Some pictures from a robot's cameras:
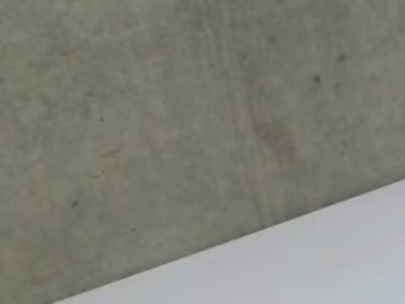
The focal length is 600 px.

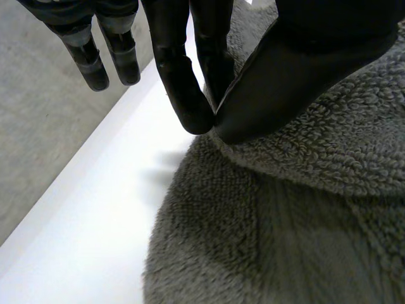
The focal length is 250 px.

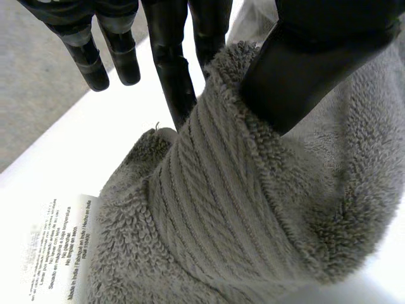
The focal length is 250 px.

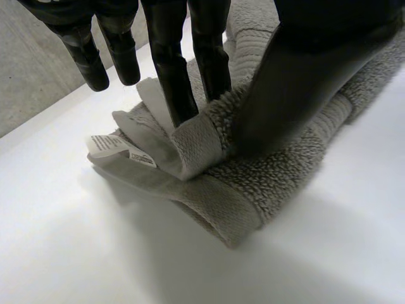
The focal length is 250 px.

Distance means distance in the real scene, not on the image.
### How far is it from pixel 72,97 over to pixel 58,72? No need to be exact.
approx. 4 inches

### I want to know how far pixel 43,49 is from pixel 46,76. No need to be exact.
approx. 2 inches

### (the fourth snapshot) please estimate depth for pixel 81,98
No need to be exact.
approx. 20 inches

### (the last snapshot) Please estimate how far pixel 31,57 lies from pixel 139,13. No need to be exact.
approx. 12 inches

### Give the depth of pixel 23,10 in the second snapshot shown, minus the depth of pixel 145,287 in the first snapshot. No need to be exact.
-8 inches

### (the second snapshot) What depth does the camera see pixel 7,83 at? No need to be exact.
approx. 18 inches

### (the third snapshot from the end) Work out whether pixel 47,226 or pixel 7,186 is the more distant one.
pixel 7,186

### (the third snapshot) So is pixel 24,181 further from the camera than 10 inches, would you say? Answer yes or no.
yes

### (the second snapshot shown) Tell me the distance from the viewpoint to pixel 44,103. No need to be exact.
approx. 19 inches

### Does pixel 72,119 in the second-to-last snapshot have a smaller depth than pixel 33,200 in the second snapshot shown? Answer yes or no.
no

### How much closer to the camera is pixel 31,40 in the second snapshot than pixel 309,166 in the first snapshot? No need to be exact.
11 inches

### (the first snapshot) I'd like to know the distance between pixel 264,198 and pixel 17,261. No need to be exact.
approx. 11 inches

